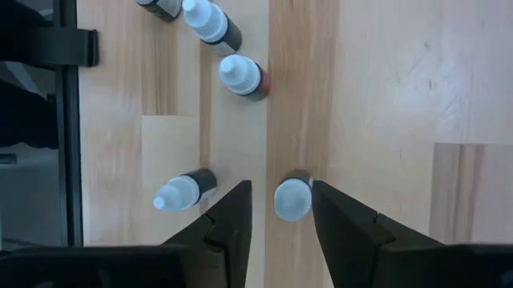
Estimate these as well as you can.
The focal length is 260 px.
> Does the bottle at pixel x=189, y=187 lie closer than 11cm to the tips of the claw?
yep
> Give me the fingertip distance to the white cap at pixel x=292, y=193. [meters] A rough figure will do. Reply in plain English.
Straight-line range from the fingertips to the white cap at pixel x=292, y=193: 0.01m.
